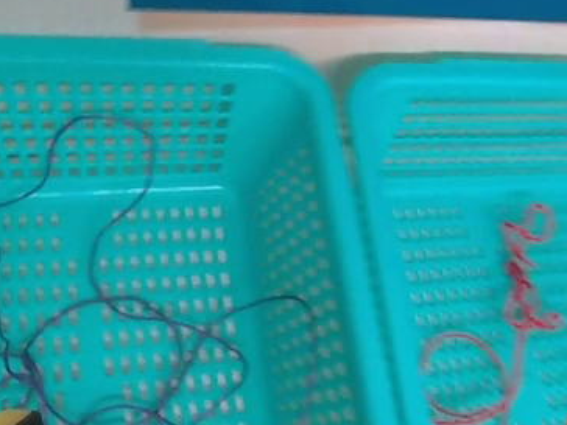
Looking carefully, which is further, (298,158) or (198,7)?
(298,158)

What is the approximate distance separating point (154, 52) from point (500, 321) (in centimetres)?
28.0

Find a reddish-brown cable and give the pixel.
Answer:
[514, 309]

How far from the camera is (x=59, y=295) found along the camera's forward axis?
35.2 cm

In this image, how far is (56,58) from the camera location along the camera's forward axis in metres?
0.294

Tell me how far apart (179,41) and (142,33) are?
0.019 metres

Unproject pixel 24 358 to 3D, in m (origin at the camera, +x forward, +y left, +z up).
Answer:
(0.335, 0.142, -0.080)

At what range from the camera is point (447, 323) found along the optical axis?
1.313 feet

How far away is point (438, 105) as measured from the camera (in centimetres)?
36.2

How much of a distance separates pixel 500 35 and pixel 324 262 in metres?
0.175

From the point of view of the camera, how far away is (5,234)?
14.04 inches

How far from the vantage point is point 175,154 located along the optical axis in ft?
1.214

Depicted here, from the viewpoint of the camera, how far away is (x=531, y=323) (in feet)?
1.349

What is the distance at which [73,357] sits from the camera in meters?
0.342

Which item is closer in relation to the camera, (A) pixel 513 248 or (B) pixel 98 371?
(B) pixel 98 371

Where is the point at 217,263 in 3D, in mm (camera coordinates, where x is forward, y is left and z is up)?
(380, 41, -32)

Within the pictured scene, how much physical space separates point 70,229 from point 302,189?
0.473ft

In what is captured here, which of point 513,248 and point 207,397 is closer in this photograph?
point 207,397
